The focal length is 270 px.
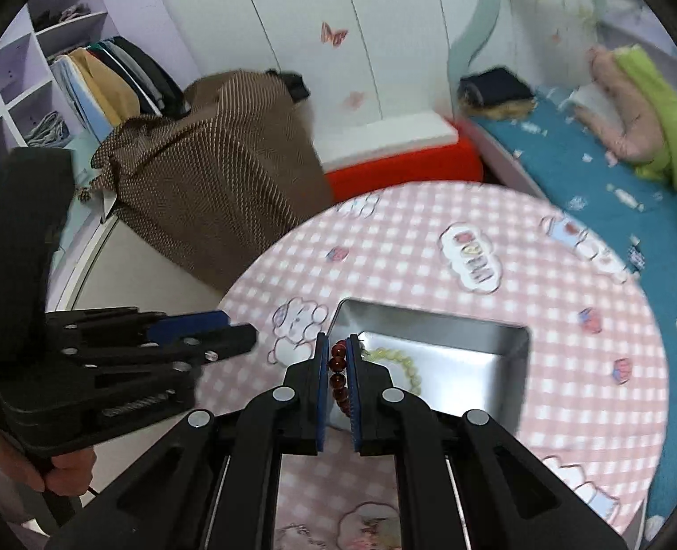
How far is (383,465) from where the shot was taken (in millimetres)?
182

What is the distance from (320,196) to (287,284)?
2.261 ft

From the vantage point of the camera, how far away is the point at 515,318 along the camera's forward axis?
0.217 meters

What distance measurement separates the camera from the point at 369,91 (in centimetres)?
107.8

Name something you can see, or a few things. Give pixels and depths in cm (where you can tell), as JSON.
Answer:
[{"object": "pale bracelet", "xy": [403, 362]}, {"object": "tin", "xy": [425, 329], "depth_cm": 20.5}, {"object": "red bracelet", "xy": [337, 367]}]

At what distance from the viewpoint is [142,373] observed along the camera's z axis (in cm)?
7.2

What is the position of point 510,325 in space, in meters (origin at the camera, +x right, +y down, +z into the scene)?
(0.116, 0.034, 0.156)

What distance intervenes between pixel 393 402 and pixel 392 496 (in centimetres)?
16.6

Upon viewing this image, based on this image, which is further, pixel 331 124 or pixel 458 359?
pixel 331 124

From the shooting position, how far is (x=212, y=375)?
10.89 inches

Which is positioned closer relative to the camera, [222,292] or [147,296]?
[147,296]

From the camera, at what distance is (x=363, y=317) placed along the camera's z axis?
0.222 m

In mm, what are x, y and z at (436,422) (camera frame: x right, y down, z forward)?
(28, 41, 66)

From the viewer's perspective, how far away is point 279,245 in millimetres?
368

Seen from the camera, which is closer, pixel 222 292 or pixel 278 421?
pixel 278 421

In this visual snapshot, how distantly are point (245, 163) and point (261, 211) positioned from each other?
0.138 metres

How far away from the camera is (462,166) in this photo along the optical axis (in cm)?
103.0

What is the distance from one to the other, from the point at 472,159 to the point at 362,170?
48.9cm
